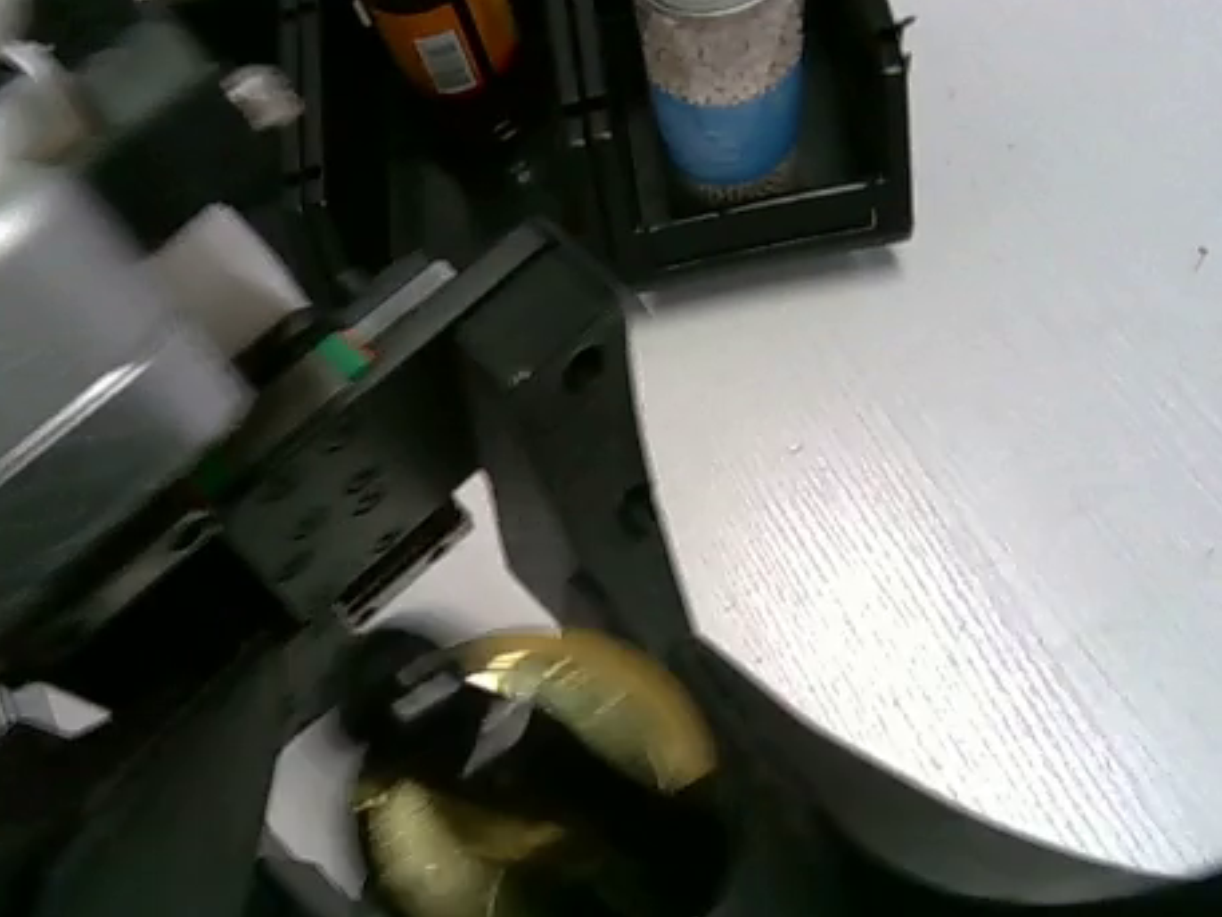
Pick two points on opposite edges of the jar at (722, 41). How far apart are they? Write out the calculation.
Actual size ≈ 5.7 cm
Endpoints: (643, 41), (800, 41)
Size in pixels = 800 - 643 = 157 px
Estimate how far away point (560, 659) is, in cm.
12.0
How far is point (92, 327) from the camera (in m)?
0.079
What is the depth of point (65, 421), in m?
0.081
